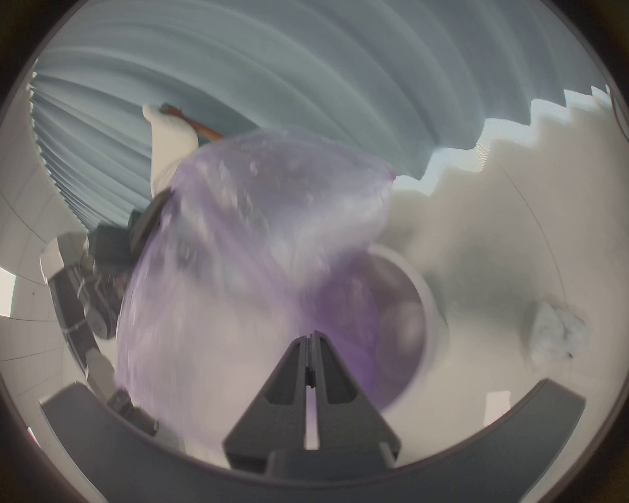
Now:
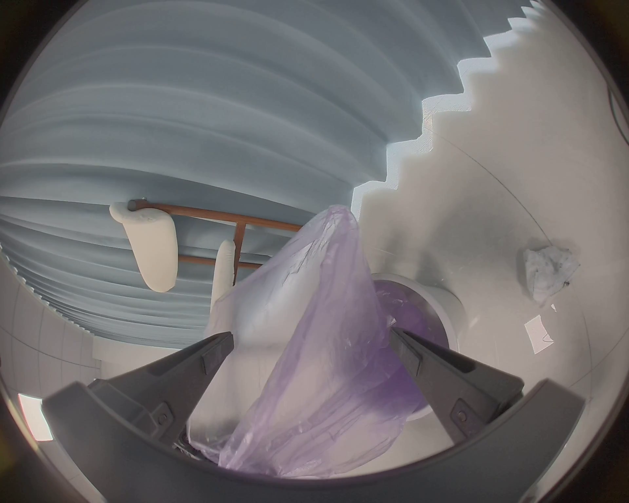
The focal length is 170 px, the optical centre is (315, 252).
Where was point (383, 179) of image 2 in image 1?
[419, 177]
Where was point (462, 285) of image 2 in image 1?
[459, 317]
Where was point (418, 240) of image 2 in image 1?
[431, 251]
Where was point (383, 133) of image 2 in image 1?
[436, 133]
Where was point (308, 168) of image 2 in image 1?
[347, 138]
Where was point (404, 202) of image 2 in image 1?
[432, 208]
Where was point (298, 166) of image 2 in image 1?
[338, 132]
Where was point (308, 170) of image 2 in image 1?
[347, 140]
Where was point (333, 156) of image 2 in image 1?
[377, 132]
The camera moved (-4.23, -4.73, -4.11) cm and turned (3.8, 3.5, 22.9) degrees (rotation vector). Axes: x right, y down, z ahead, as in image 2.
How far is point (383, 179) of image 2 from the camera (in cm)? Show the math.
Match in image 1: (419, 177)
Lens distortion: too large to triangulate
Estimated depth ~ 48.6 cm
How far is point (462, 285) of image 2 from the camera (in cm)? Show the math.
Match in image 1: (459, 317)
Lens distortion: too large to triangulate
Estimated depth ~ 30.4 cm
